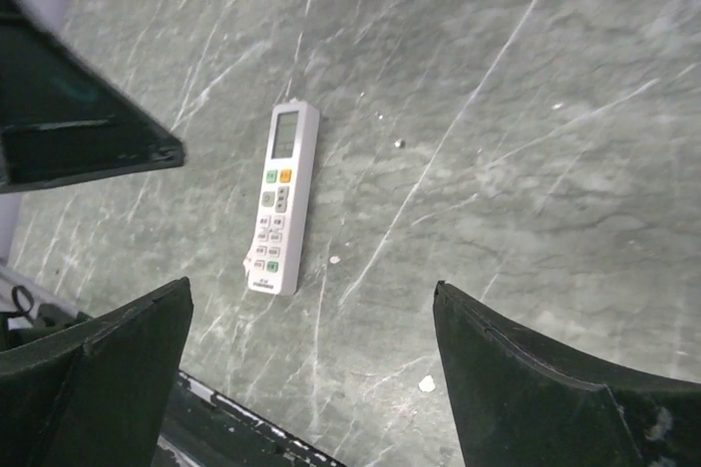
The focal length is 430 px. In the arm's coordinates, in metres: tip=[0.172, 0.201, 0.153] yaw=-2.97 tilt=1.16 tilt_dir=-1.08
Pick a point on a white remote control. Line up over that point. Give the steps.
White remote control: pixel (273, 259)
Going straight down, the gripper lands at: (458, 302)
Offset right in the image ~ -0.131 m
Offset up in the image ~ 0.035 m
Image right, in the arm's axes = (cos(yaw), sin(yaw)) = (cos(-2.97), sin(-2.97)) = (-0.985, -0.171)
Image up, in the arm's axes = (-sin(yaw), cos(yaw)) = (0.171, -0.985)
Move = offset right * image right + offset up * image up = -0.131 * (-0.985, -0.171) + 0.035 * (0.171, -0.985) = (0.135, -0.012) m
Goal = tip + move = (0.172, 0.201) + (0.135, -0.012) = (0.307, 0.189) m
Length of the move = sqrt(0.135**2 + (-0.012)**2) = 0.136 m
Lined up before the move (within 0.02 m)? 0.136 >= 0.02, so no
